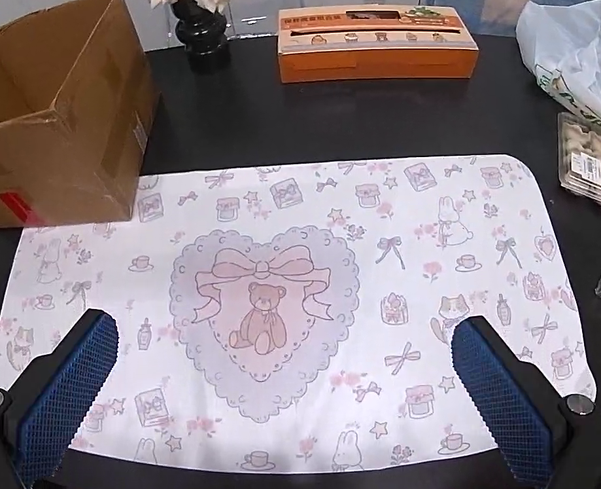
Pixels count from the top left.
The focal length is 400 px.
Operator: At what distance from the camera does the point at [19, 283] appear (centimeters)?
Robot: 49.3 cm
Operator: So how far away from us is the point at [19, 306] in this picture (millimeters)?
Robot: 477 mm
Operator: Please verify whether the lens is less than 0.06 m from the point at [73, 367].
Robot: Nope
